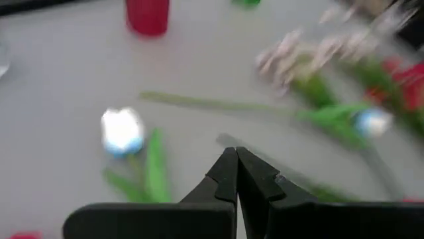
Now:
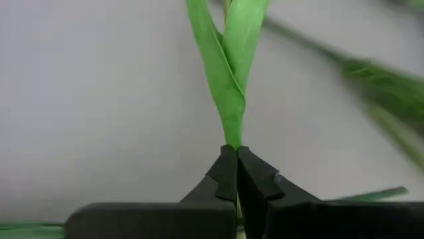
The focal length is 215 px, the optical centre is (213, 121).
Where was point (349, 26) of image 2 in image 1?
[326, 154]
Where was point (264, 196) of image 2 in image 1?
on the gripper
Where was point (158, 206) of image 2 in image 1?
on the gripper
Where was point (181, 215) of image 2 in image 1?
on the gripper
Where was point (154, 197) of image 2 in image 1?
out of view
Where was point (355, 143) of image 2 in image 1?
out of view
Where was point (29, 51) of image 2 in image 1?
[114, 162]
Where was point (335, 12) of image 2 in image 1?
[315, 144]
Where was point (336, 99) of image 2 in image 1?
hidden
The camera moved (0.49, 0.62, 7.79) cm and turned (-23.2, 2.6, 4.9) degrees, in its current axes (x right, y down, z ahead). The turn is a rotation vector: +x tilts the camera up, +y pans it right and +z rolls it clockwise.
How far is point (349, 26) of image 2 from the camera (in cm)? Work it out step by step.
Same point in image 1: (326, 154)
Lens distortion: small
Corrected for the turn = (326, 154) rotated by (23.2, -2.6, -4.9) degrees = (315, 56)
Shift in x = 315 − 349 = -34 px
Pixels from centre = 315 − 213 = 102 px
Depth = (focal length × move right − pixels from centre × move ahead) ÷ shift = (215 × 0.49 − 102 × 7.79) ÷ (-34) = (105.35 − 794.58) ÷ (-34) = -689.23 ÷ (-34) = 20.3 cm
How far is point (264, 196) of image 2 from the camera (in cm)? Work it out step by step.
Same point in image 1: it moves with the camera, so can't triangulate
Estimated depth ≈ 6.0 cm
